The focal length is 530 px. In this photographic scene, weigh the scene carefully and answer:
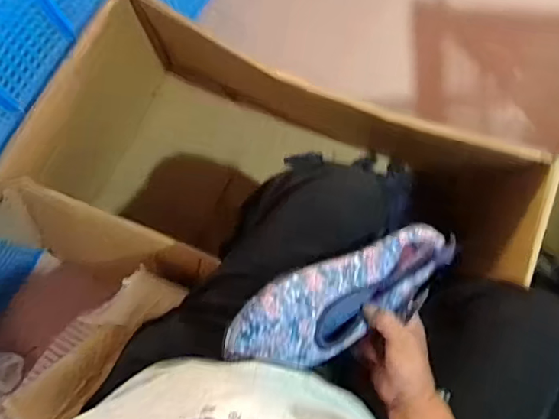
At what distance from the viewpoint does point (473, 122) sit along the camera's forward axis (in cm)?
109.3

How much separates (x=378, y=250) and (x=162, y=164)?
0.584 meters

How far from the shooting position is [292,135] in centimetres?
106.9

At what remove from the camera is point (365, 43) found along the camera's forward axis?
1.168 meters

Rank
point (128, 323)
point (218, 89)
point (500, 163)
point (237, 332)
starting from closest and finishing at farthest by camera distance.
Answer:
1. point (237, 332)
2. point (128, 323)
3. point (500, 163)
4. point (218, 89)

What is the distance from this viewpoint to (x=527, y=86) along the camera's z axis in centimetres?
116.9

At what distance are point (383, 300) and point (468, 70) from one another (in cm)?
68.6

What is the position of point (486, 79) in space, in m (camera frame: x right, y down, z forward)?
(0.420, -0.263, 1.074)

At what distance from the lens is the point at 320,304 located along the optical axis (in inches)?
21.26

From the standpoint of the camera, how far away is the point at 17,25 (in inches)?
27.66

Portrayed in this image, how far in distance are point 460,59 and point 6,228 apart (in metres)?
0.920

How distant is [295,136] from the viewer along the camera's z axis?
1.069m

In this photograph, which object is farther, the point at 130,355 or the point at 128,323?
the point at 128,323

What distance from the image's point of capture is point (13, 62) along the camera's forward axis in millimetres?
733

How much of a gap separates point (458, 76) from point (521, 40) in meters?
0.175

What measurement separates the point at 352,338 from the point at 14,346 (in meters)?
0.713

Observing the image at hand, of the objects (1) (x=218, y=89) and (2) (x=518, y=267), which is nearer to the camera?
(2) (x=518, y=267)

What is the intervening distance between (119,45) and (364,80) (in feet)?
1.743

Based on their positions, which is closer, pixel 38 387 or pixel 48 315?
pixel 38 387

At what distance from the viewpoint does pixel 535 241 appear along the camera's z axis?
0.746m

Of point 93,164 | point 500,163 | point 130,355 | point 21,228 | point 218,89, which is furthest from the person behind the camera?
point 218,89

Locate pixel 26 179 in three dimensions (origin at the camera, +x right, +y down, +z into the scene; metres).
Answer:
(-0.382, -0.046, 0.798)

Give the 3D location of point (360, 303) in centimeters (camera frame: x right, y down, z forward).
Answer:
(8.9, 10.2, 57.8)
